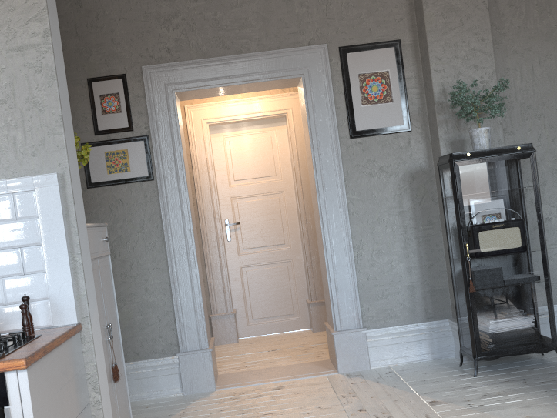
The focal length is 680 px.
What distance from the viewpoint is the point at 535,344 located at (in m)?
4.46

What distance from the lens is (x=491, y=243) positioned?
14.6 feet

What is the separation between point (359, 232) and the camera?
5032 mm

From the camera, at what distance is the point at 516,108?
511cm

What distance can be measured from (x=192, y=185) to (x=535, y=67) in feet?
10.9

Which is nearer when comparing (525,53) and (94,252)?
(94,252)

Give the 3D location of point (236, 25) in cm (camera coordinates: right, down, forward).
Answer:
(-31, -133, 501)

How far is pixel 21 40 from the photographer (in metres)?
2.98

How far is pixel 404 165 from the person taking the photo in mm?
5059

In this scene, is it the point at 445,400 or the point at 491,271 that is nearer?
the point at 445,400

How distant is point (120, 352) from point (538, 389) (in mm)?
2424

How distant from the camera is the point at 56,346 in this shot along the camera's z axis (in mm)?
2560

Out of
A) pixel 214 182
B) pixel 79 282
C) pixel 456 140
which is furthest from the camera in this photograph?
pixel 214 182

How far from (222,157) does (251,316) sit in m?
1.65

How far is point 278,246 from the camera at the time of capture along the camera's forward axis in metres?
6.98

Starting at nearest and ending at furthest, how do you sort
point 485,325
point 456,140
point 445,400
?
1. point 445,400
2. point 485,325
3. point 456,140

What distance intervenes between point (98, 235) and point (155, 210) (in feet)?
4.58

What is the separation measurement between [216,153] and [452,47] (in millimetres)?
2840

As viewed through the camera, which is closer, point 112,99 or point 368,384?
point 368,384

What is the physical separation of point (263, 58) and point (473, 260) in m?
2.05

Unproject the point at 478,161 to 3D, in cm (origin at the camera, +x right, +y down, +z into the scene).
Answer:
(130, -31, 446)

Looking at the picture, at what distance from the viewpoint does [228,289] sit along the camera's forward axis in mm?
6770

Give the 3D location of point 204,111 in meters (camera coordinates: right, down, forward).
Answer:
(-0.73, -0.97, 6.78)
